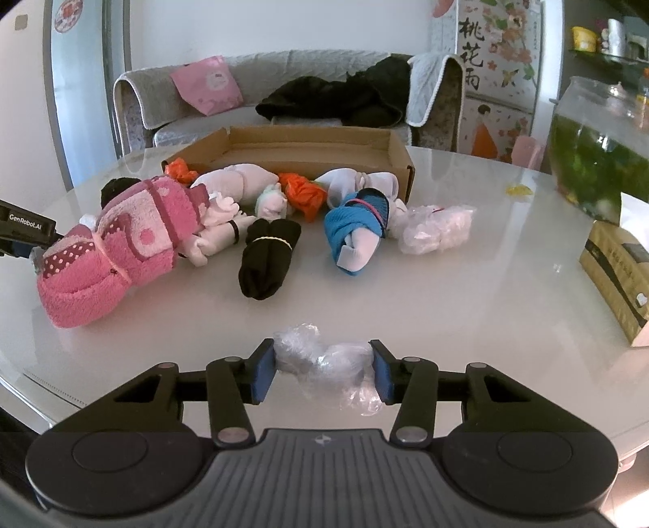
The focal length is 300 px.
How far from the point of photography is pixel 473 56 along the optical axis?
1003 millimetres

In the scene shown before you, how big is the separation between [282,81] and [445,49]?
36.25 inches

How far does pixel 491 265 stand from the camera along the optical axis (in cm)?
26.8

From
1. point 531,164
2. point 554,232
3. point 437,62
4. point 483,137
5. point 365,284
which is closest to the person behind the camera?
point 365,284

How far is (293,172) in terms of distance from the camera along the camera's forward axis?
0.325 metres

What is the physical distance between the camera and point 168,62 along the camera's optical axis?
143.3 centimetres

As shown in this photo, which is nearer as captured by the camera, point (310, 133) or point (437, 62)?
point (310, 133)

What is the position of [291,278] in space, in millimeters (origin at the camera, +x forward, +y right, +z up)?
(249, -26, 0)

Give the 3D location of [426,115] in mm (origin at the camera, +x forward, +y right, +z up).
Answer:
(1017, 409, 641)

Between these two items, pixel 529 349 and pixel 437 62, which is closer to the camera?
pixel 529 349

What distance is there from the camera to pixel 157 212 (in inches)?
6.93

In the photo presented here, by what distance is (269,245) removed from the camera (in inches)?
8.09

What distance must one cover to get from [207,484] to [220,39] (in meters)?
2.124

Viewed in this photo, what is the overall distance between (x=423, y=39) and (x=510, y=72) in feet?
2.091

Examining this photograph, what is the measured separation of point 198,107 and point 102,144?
3.353ft

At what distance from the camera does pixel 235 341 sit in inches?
7.72

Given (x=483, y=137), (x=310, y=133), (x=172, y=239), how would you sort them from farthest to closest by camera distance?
(x=483, y=137), (x=310, y=133), (x=172, y=239)

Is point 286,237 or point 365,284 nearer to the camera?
point 286,237

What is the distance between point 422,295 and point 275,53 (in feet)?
5.793

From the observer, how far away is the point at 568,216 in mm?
386

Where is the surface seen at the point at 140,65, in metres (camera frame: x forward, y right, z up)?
(1.403, -1.250, 1.462)

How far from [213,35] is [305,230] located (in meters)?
1.929

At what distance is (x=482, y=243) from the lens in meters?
0.299
